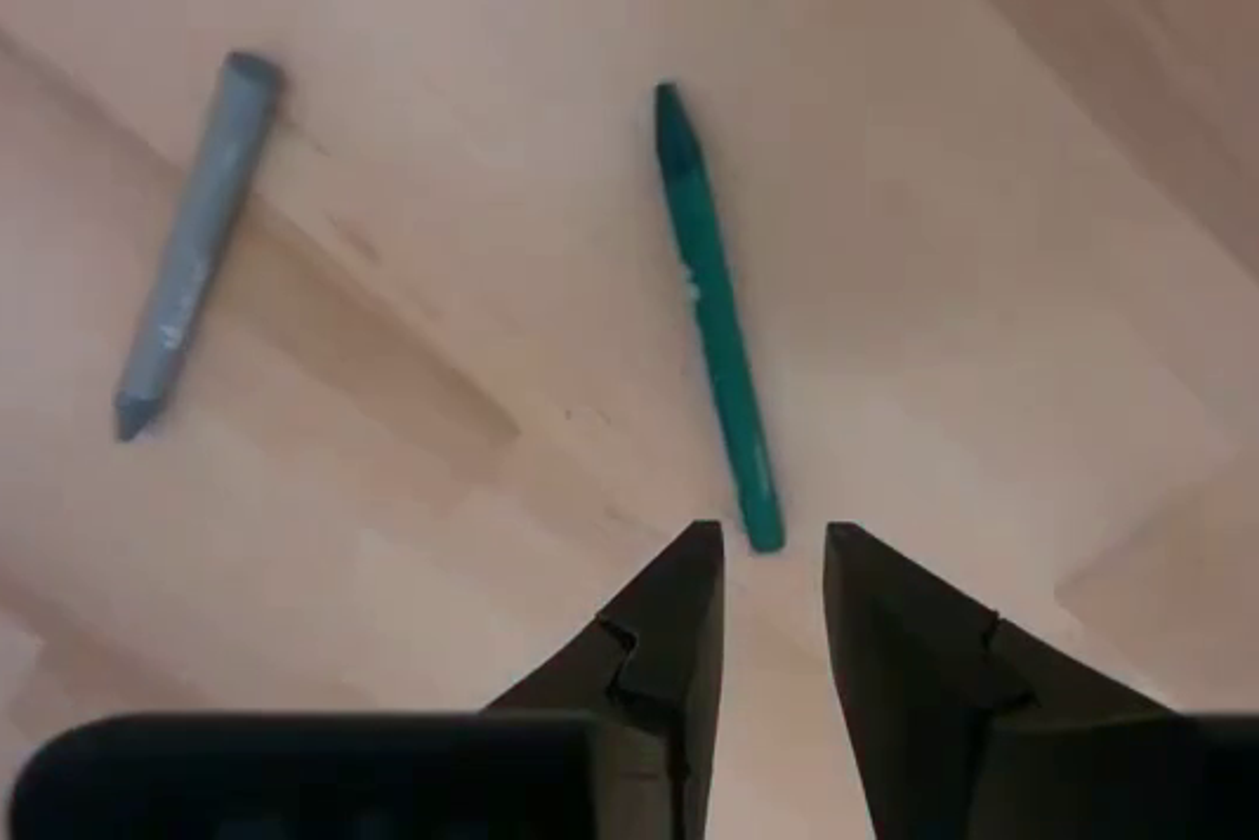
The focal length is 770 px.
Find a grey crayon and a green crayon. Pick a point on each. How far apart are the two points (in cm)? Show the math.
Grey crayon: at (185, 237), depth ≈ 14.3 cm
Green crayon: at (715, 310), depth ≈ 13.5 cm
Gap in the image plane ≈ 10.2 cm
Depth gap = 14.3 − 13.5 = 0.8 cm
Straight-line distance = √(gap in the image plane² + depth gap²) = √(10.2² + 0.8²) = 10.2 cm
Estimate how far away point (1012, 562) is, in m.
0.156
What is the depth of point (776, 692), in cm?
17.7
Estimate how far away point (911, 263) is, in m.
0.133
